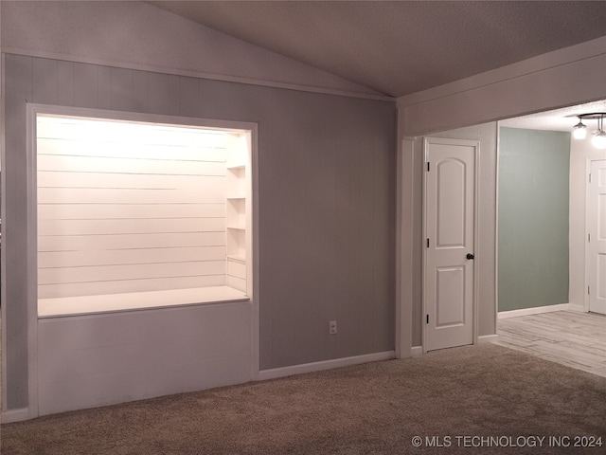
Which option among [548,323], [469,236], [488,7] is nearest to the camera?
[488,7]

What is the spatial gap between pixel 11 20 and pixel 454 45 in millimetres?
2820

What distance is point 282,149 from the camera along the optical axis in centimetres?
451

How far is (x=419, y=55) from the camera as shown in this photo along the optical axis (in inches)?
155

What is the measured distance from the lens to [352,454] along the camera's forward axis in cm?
308

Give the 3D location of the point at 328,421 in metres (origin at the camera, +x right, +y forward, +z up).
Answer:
(0.16, 3.57, -1.23)

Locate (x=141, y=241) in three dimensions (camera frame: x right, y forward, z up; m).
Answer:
(-1.33, 4.64, -0.11)

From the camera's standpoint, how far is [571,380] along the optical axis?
4.42 m

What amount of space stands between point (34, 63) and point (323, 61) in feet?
6.77

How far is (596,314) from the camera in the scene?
716cm

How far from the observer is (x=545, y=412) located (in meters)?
3.72

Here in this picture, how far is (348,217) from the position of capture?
15.9 feet

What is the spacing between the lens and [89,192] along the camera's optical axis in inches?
175

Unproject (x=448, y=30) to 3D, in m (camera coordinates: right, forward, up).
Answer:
(0.90, 3.46, 1.21)

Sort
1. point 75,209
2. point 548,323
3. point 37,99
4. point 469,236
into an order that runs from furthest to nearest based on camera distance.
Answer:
point 548,323
point 469,236
point 75,209
point 37,99

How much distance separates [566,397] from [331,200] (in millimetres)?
2308

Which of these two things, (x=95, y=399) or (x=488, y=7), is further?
(x=95, y=399)

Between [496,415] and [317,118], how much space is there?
8.56ft

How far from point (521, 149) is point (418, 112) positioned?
279cm

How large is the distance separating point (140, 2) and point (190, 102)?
0.75m

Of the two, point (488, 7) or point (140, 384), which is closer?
point (488, 7)

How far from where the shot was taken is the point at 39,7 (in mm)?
3596

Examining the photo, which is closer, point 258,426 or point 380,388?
point 258,426
